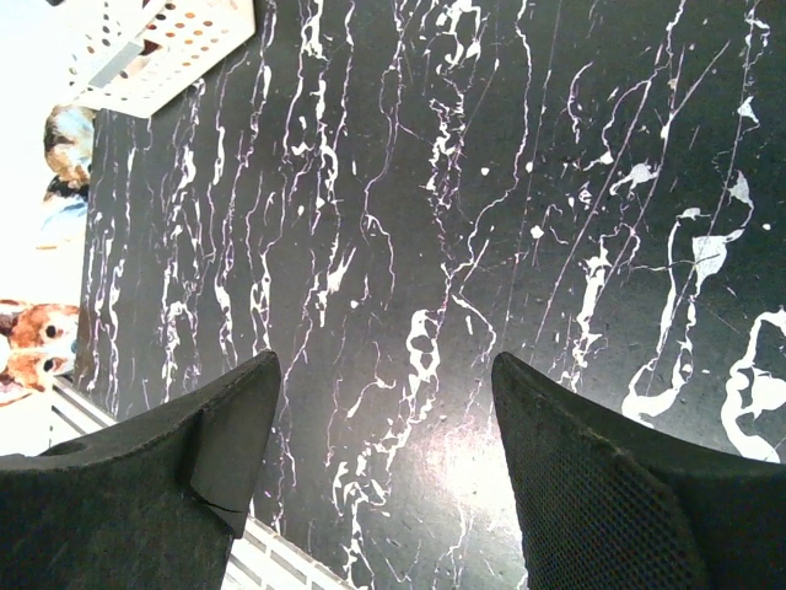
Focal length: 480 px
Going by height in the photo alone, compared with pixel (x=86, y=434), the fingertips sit higher.
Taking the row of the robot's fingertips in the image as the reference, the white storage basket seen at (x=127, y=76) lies above it.
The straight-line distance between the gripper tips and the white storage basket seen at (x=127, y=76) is 17 inches.
